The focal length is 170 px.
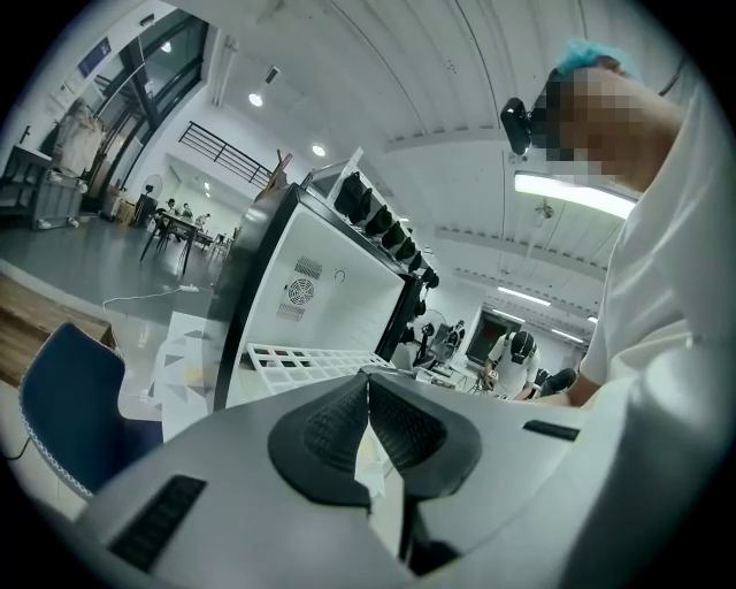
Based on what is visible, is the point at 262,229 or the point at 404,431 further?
the point at 262,229

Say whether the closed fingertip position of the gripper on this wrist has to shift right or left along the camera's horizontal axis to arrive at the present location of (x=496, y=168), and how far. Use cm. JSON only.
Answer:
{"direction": "right", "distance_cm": 129.4}

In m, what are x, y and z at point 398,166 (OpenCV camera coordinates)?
(0.404, -1.599, 1.881)

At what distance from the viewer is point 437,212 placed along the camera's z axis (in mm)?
2546

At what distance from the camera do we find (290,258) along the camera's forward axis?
43.9 centimetres

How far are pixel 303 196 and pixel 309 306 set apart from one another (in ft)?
1.206

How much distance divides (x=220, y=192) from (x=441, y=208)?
5.041m

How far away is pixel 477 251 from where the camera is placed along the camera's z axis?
9.930 feet

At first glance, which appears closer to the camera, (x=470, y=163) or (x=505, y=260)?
(x=470, y=163)

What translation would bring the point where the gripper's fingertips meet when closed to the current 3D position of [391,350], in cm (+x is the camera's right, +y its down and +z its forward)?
(6.6, 11.6, 38.5)

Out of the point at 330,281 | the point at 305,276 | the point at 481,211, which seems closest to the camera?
the point at 305,276

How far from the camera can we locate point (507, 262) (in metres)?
2.814

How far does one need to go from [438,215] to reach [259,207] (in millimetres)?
2954

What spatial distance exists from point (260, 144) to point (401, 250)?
12.258ft

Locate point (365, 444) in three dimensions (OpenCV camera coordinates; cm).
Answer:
(-0.3, 40.5, 37.6)

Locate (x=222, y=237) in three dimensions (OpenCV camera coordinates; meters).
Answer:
(-3.509, -1.360, 3.421)

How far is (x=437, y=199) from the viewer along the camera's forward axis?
2.255m

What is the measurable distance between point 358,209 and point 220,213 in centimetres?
459.1

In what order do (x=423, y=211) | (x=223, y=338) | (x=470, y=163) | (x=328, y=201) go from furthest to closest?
1. (x=423, y=211)
2. (x=470, y=163)
3. (x=328, y=201)
4. (x=223, y=338)

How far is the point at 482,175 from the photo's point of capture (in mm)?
1459

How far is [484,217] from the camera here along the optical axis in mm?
2112

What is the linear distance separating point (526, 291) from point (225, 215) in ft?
25.089

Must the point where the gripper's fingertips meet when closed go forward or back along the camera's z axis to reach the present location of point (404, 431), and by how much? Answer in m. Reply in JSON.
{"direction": "back", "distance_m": 0.036}

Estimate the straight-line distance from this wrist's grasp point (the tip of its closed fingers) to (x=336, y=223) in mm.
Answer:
250

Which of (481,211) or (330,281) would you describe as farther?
(481,211)

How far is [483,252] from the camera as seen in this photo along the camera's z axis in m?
2.961

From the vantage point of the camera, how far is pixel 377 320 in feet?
1.688
